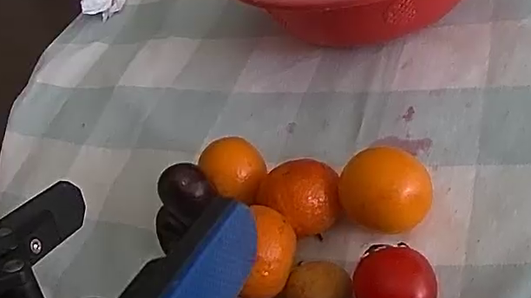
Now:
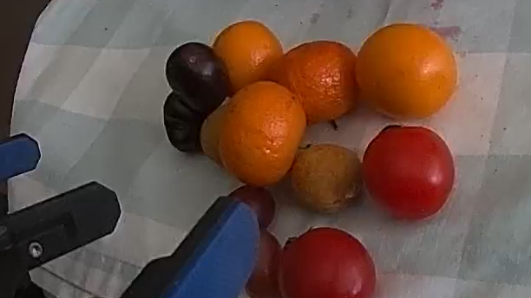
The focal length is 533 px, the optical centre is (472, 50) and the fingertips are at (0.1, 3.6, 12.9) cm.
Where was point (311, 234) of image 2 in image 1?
out of view
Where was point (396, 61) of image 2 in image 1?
[377, 186]
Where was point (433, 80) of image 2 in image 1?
[412, 202]
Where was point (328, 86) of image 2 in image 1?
[314, 207]
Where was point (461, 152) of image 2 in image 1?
[439, 263]
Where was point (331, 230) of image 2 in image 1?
out of view
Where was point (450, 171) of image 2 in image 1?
[433, 286]
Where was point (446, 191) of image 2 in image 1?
out of view
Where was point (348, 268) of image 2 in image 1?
out of view
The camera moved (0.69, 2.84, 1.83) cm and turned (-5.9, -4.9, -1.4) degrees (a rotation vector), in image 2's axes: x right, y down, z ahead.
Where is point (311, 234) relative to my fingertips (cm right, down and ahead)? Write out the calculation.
Match in image 1: out of view, so can't triangulate
Estimated depth ≈ 15.7 cm
Right of the camera ≈ -5.2 cm
Down from the camera ≈ 5.9 cm
From the fingertips = (right, down, depth) - fingertips = (-5.2, 5.9, 15.7) - (0.1, 3.6, 12.9) = (-5.3, 2.3, 2.8) cm
Would closing now pinch that exact spot? no
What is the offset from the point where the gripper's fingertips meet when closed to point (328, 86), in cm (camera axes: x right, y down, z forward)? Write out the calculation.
Match in image 1: (314, 207)
Lens distortion: too large to triangulate
Estimated depth ≈ 20.5 cm
Right of the camera ≈ -5.7 cm
Down from the camera ≈ 1.4 cm
From the fingertips = (right, down, depth) - fingertips = (-5.7, 1.4, 20.5) - (0.1, 3.6, 12.9) = (-5.8, -2.2, 7.6) cm
Would closing now pinch that exact spot? no
